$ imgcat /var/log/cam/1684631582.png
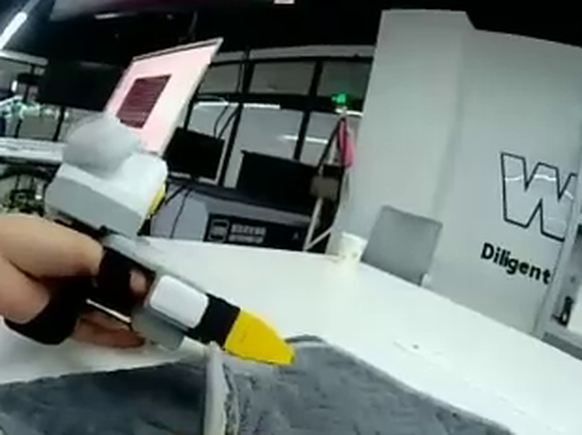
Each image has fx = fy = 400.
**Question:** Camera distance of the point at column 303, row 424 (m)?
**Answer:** 0.23

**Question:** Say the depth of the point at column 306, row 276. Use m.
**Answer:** 0.77

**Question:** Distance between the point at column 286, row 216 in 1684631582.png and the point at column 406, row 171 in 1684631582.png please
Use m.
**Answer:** 0.91

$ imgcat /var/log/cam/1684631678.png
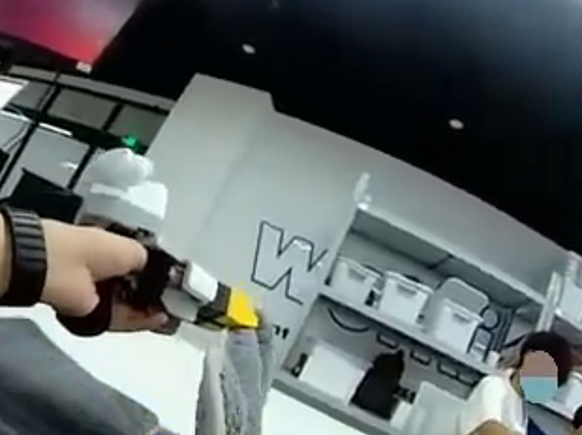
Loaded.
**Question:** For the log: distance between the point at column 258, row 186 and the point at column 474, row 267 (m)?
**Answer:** 1.72

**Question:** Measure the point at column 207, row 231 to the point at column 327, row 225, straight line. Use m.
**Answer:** 0.92

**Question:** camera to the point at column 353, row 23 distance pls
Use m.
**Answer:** 2.31

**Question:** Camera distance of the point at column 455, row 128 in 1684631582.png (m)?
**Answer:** 2.58

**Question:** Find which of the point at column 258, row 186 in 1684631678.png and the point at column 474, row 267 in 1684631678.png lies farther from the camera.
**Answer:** point at column 258, row 186 in 1684631678.png

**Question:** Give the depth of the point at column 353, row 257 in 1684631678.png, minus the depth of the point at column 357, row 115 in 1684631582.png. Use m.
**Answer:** -0.75

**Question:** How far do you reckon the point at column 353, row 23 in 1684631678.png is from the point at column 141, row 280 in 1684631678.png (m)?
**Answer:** 2.46

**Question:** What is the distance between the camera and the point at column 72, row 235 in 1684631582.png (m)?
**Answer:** 0.20

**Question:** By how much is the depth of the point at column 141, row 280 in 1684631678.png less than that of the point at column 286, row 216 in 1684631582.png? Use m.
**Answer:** 2.53

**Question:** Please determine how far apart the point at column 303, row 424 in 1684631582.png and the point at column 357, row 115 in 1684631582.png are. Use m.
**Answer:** 3.60

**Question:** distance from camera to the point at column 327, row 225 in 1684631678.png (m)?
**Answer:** 3.04

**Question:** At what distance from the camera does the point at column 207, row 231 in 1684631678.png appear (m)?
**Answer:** 3.01

